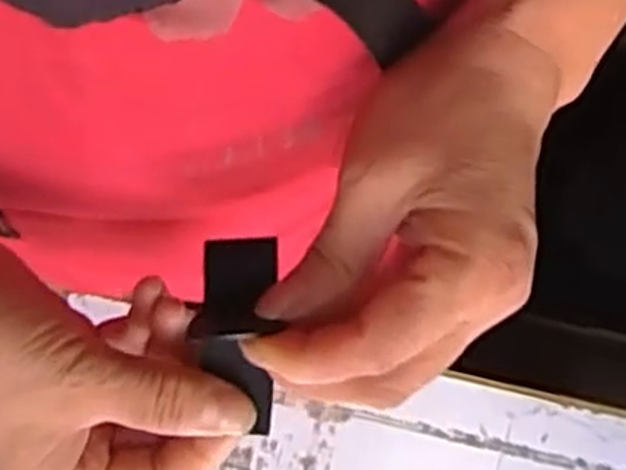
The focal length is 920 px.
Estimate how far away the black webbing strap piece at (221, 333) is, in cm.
30.3
